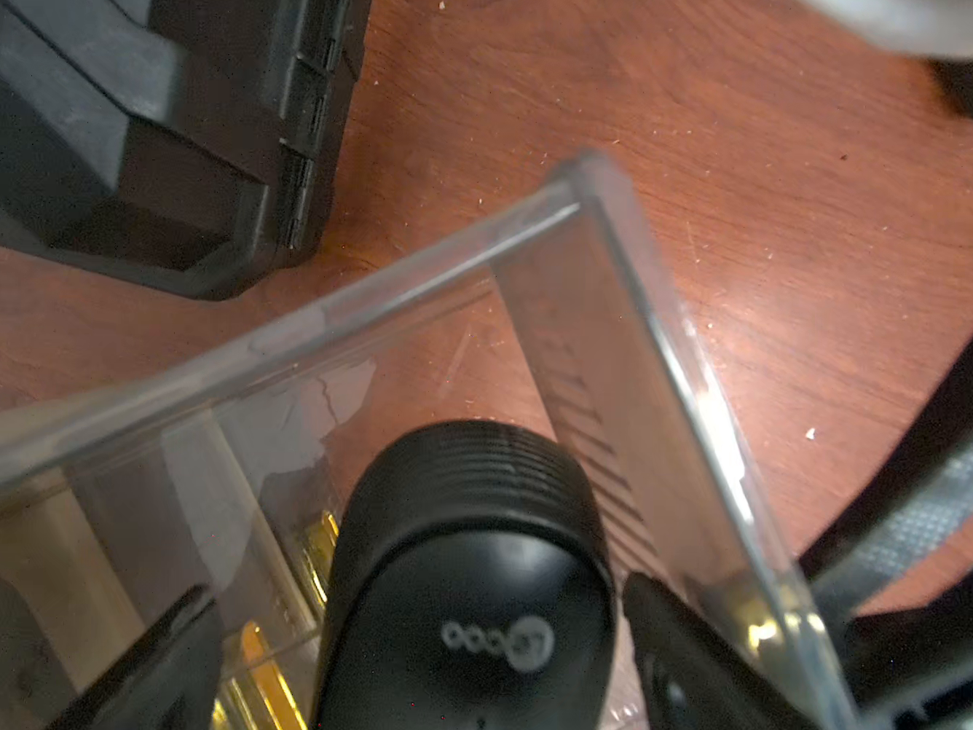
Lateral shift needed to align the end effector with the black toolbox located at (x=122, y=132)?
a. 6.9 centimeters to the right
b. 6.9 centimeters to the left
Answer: b. 6.9 centimeters to the left
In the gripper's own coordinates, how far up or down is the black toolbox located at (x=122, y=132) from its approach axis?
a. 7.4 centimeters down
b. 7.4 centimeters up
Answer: b. 7.4 centimeters up
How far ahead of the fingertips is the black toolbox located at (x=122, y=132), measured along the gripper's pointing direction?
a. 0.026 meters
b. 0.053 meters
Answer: b. 0.053 meters
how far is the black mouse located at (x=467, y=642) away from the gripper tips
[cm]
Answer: 1.2 centimeters
